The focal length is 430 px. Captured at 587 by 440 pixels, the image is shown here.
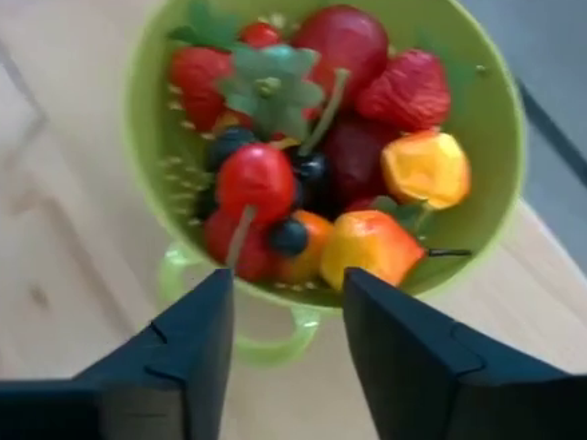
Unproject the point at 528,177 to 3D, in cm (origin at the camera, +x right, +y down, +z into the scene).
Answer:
(76.5, -14.0, 149.3)

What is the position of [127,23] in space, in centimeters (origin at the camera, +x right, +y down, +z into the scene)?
(-9.1, -10.8, 23.1)

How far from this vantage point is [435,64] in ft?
0.570

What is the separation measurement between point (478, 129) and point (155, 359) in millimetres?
163

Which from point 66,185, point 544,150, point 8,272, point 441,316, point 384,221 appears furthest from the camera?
point 544,150

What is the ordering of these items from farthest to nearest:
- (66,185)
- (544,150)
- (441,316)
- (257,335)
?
(544,150) → (66,185) → (257,335) → (441,316)

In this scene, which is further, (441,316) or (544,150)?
(544,150)

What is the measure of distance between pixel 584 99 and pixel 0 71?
6.013 feet

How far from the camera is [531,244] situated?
0.816 feet

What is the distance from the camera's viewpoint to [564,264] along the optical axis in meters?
0.250

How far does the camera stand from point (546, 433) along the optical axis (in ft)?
0.160

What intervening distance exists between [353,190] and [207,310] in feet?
0.330

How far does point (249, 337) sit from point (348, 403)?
0.305ft

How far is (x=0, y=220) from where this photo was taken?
12.80 inches

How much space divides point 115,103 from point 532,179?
1.545m

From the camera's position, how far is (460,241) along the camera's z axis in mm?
164

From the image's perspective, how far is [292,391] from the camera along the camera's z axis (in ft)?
0.833

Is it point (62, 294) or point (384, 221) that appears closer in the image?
point (384, 221)

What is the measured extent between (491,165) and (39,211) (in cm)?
32.2

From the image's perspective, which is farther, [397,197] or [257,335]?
[257,335]

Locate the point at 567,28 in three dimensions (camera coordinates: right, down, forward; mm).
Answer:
(1017, -713, 1707)

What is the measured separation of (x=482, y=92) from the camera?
183mm

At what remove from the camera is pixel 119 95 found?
21.9 cm
